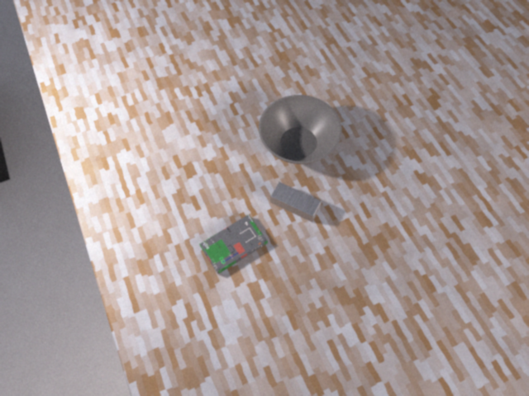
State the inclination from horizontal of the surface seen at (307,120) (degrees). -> Roughly 46°.
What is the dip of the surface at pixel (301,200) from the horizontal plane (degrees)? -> Roughly 0°.
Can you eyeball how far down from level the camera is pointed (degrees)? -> Roughly 63°.
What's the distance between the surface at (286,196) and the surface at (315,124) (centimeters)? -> Roughly 14.8 cm.
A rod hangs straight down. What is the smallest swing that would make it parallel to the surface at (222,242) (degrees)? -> Roughly 90°.
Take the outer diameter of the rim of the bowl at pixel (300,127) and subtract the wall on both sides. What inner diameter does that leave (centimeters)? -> Roughly 12.5 cm.
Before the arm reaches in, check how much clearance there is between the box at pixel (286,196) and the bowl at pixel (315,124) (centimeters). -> Roughly 3.2 cm.
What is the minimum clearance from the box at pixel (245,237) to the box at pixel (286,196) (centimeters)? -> Roughly 4.1 cm.
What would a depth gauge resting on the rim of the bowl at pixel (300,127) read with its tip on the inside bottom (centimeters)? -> Roughly 4.2 cm.
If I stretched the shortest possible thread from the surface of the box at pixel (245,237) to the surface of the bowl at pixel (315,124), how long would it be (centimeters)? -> Roughly 9.8 cm.
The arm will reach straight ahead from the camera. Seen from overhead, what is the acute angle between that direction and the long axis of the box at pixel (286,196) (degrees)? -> Roughly 60°.
